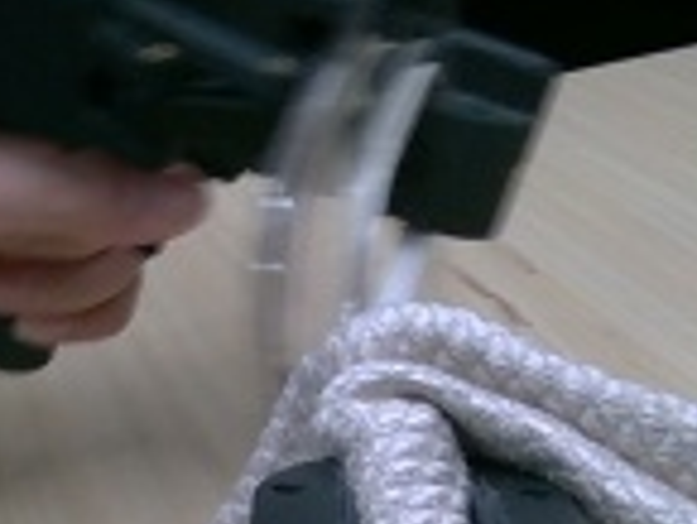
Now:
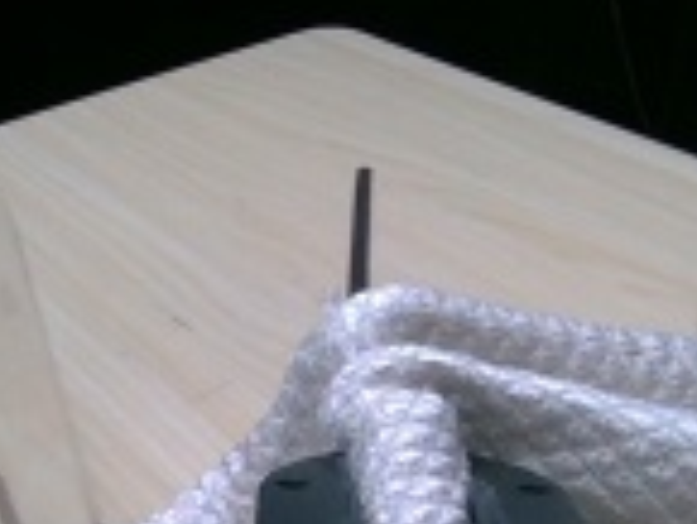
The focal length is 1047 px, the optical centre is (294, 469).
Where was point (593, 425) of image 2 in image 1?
moved
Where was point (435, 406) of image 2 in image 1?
moved
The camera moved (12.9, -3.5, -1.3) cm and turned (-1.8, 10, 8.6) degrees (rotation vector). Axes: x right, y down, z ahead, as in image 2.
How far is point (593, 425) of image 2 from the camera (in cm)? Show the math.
In image 1: it moved, so can't triangulate
Depth by eye ≈ 10.7 cm
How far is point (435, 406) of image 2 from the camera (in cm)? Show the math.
In image 1: it moved, so can't triangulate
Depth by eye ≈ 9.9 cm
